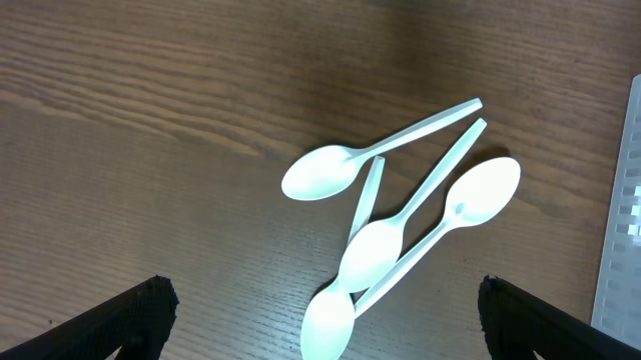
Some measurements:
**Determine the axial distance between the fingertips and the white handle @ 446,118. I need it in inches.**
7.0 inches more.

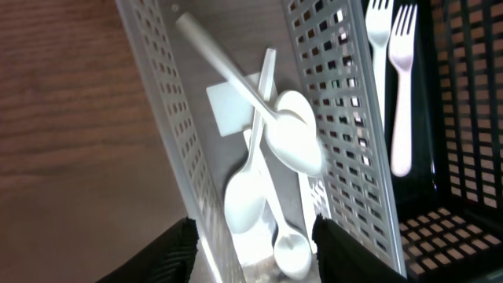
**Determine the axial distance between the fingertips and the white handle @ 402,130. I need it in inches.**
6.1 inches more.

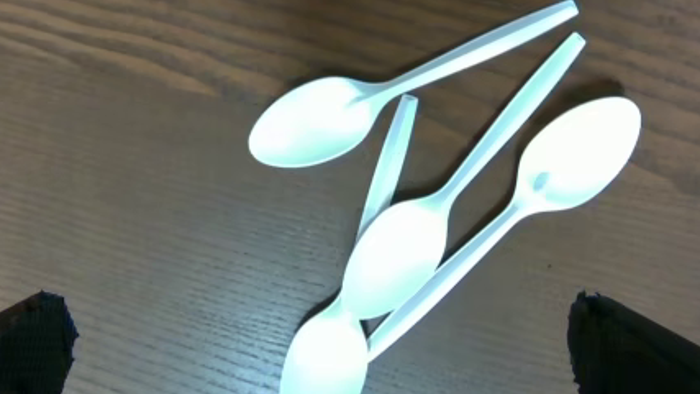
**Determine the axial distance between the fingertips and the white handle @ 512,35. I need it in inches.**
7.0 inches more.

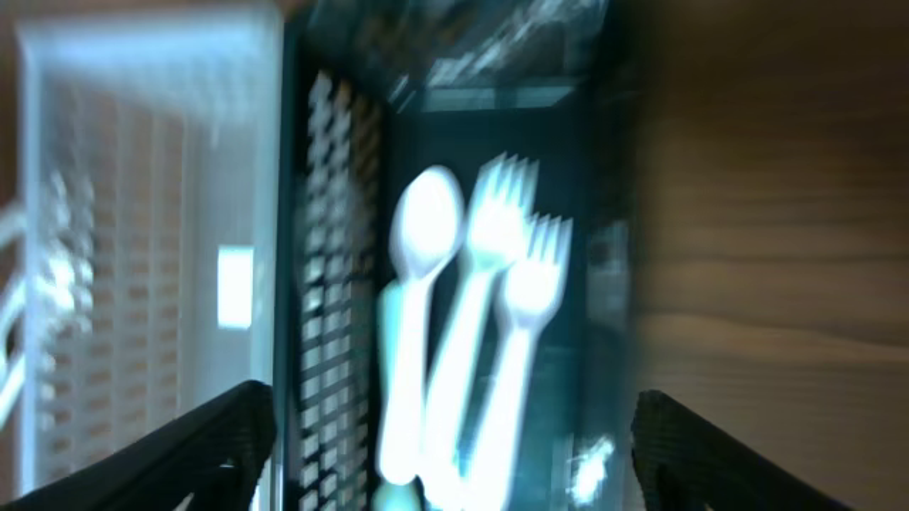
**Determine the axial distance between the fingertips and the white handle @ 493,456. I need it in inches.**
3.7 inches more.

